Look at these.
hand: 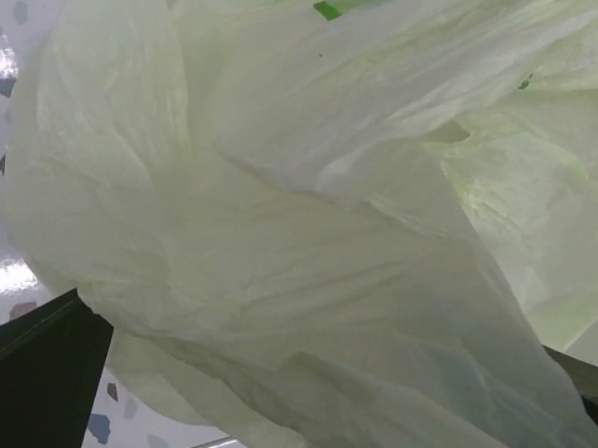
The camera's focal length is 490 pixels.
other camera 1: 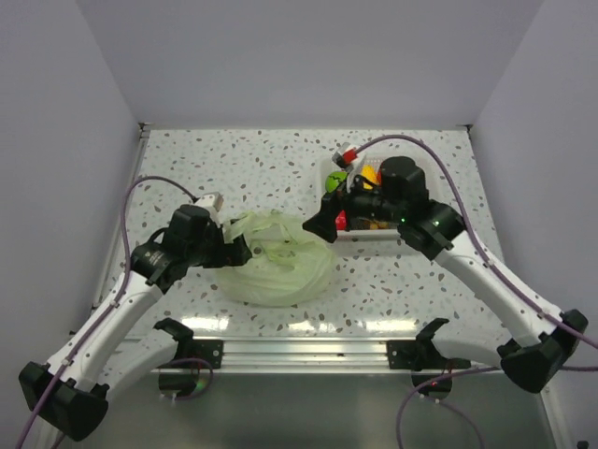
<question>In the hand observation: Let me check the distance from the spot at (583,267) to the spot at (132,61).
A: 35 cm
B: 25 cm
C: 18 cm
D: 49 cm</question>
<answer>B</answer>
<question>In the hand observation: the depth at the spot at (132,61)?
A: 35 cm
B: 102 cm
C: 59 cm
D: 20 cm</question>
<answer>D</answer>
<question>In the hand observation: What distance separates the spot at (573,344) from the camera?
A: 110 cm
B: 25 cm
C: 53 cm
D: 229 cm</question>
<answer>B</answer>
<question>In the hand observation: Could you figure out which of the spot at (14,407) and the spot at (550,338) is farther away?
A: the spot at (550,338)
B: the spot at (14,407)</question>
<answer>A</answer>
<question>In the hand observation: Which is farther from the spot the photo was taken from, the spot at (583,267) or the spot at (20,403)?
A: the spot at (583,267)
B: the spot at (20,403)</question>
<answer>A</answer>
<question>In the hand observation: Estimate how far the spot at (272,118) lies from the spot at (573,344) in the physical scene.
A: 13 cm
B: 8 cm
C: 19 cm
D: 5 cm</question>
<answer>C</answer>
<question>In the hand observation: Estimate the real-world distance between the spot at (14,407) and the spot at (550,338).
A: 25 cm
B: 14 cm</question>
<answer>A</answer>
